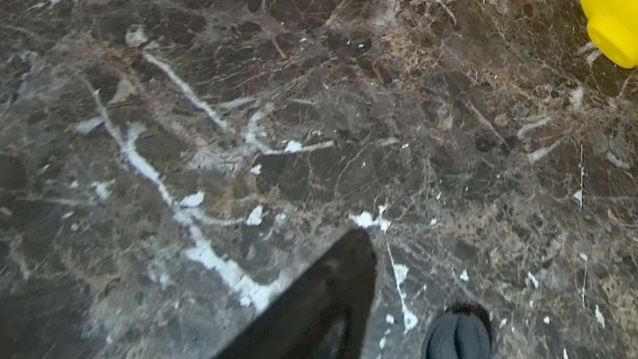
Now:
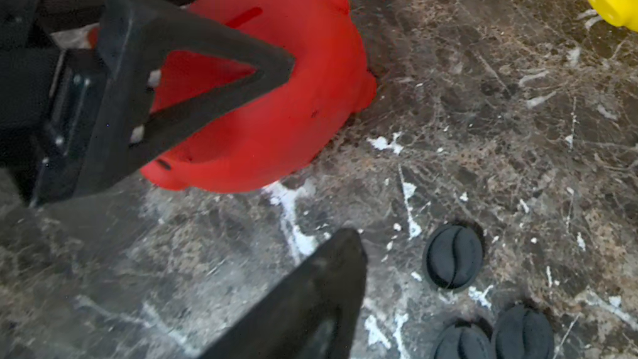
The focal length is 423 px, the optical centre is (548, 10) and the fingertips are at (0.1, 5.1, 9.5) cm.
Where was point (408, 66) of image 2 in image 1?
[391, 124]
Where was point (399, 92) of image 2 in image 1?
[382, 156]
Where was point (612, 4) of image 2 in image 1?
[620, 46]
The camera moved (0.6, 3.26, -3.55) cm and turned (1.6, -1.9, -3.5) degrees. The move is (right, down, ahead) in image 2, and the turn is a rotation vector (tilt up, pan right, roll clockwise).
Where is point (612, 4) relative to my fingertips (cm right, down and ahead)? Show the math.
Same point in image 1: (620, 46)
Lens distortion: small
Without the rotation = (620, 46) rotated by (-1.6, 1.9, 3.5) degrees = (632, 63)
Disparity in y = 63 - 4 = 59 px
Pixels from centre = 63 - 10 = 53 px
Depth = (focal length * move down - pixels from centre * move ahead) / disparity = (423 * 3.26 - 53 * (-3.55)) / 59 = (1378.98 - (-188.15)) / 59 = 1567.13 / 59 = 26.6 cm
Right of the camera = (x - centre x) * depth / focal length = (612 - 548) * 26.6 / 423 = 4.0 cm
Down from the camera = (y - centre y) * depth / focal length = (4 - 10) * 26.6 / 423 = -0.4 cm
Offset = (right, down, depth) - fingertips = (4.0, -0.4, 26.6) - (0.1, 5.1, 9.5) = (3.9, -5.5, 17.1) cm
Would closing now pinch that exact spot? no
